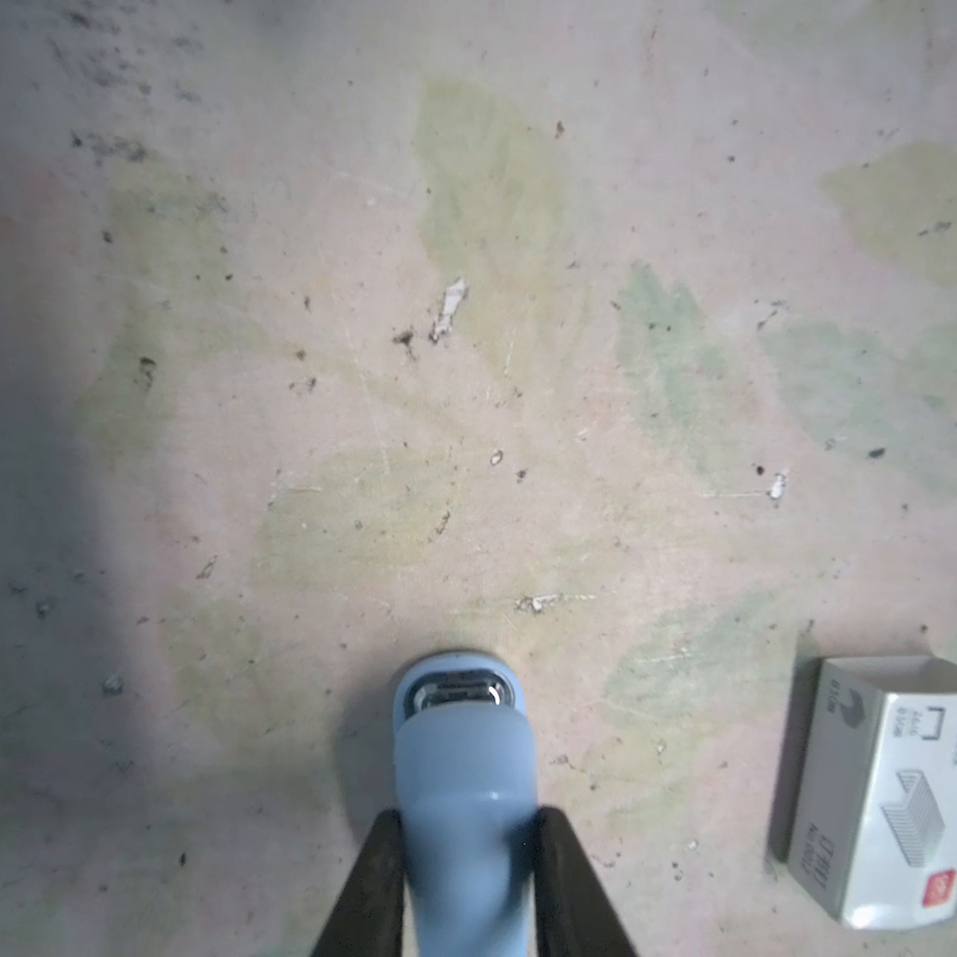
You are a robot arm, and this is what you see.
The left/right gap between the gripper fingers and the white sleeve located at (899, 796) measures 3.7 in to the right.
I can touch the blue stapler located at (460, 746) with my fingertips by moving 0.0 in to the left, 0.7 in up and 0.0 in forward.
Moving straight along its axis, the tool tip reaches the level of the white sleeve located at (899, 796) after 0.6 in.
